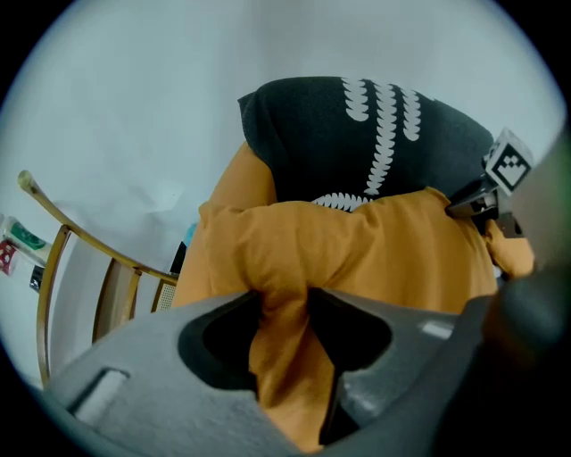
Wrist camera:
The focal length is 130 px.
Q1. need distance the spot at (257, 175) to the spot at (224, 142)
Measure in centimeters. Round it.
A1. roughly 22 centimeters

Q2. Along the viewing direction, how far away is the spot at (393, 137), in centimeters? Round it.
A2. roughly 21 centimeters

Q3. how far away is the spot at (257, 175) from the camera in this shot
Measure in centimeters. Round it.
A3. roughly 22 centimeters

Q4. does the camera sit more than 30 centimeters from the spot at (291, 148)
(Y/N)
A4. N

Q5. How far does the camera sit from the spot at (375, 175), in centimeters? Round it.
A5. roughly 27 centimeters

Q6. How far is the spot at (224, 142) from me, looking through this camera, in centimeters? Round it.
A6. roughly 32 centimeters

